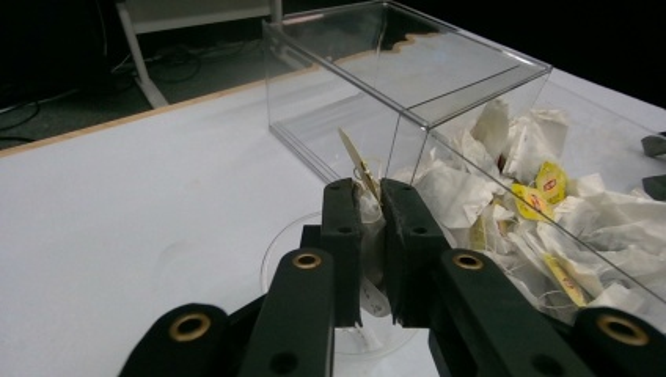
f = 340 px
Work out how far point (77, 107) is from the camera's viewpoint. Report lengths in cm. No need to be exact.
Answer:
150 cm.
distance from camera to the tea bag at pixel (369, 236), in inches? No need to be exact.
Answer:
Its depth is about 4 in.
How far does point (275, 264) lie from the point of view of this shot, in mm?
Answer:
250 mm.
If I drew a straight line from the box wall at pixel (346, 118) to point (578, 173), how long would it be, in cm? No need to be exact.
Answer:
Looks like 20 cm.
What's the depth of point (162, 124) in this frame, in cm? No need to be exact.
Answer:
Maybe 36 cm.
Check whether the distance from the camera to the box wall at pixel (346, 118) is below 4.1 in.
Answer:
Nope.
